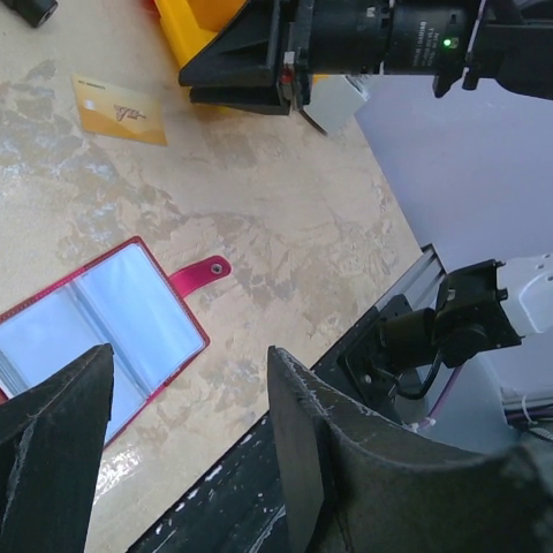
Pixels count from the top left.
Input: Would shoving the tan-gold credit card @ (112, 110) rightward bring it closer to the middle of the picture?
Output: yes
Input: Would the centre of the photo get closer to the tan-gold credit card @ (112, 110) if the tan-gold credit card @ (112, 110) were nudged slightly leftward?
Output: no
